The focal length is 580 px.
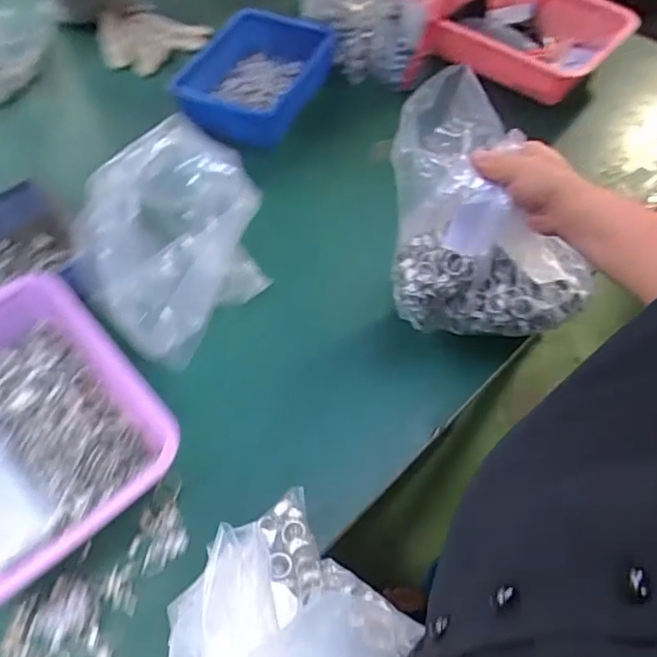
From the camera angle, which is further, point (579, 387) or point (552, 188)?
point (552, 188)

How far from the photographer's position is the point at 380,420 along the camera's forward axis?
0.727 metres

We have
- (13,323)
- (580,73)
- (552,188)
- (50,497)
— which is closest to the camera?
(552,188)

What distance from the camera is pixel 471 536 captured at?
0.772 feet

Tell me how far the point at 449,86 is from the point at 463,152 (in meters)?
0.063

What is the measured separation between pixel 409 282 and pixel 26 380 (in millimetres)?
413

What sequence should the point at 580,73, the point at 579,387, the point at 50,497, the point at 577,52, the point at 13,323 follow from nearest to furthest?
1. the point at 579,387
2. the point at 50,497
3. the point at 13,323
4. the point at 580,73
5. the point at 577,52

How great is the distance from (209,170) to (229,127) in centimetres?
26.3

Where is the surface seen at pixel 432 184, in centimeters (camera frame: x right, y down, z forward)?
(10.4, -14.4, 57.8)

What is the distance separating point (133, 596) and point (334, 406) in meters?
0.303

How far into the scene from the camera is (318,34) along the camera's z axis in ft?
3.198

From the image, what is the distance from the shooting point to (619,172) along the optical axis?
867 mm

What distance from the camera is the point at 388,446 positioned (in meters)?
0.744

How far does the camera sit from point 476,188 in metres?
0.559

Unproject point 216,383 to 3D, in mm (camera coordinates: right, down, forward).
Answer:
(-135, 66, 694)

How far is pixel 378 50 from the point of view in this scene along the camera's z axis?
0.968 m

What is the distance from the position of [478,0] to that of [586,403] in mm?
1021

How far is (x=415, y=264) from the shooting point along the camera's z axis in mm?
605

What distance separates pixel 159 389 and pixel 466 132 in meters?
0.451

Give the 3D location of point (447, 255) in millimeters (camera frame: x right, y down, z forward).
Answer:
(122, -75, 591)

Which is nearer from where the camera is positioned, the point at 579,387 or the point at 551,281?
the point at 579,387

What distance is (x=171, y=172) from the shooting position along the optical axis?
0.620 meters

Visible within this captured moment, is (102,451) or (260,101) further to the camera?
(260,101)
